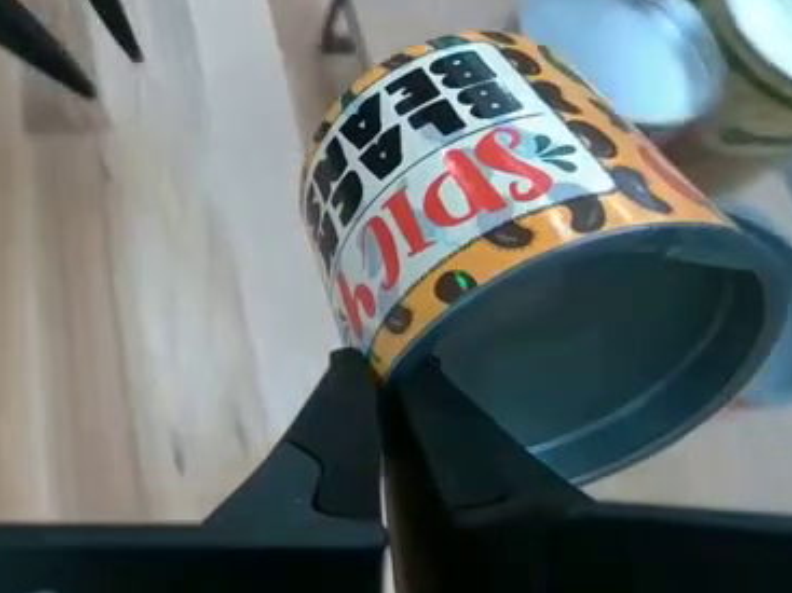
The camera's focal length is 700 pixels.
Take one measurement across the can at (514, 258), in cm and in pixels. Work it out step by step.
Physical size ≈ 8.3 cm
Edges: (341, 97), (692, 423)
Size in pixels = √((692 - 341)² + (423 - 97)²) = 479 px
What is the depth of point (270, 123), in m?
0.351
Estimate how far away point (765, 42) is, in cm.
22.7
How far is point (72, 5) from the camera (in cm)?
35.7
